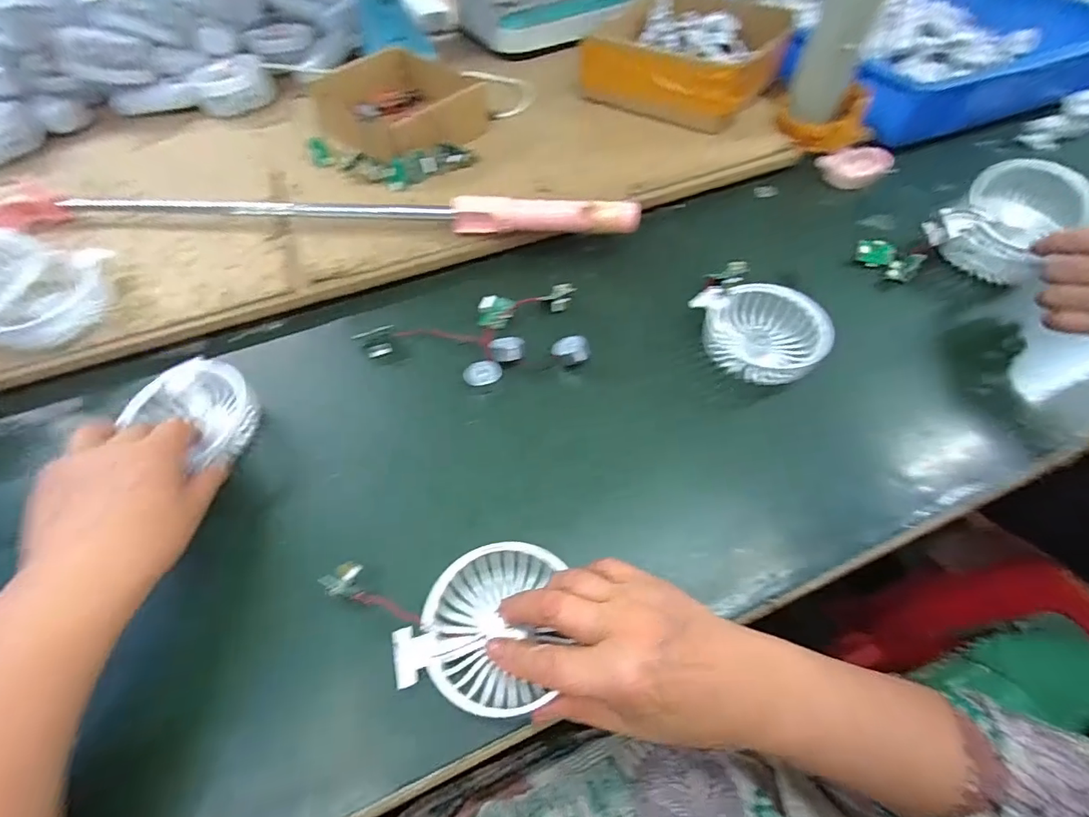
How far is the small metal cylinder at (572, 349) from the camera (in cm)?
40.9
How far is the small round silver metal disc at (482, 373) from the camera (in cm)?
39.6
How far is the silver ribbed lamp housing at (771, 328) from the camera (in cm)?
40.8
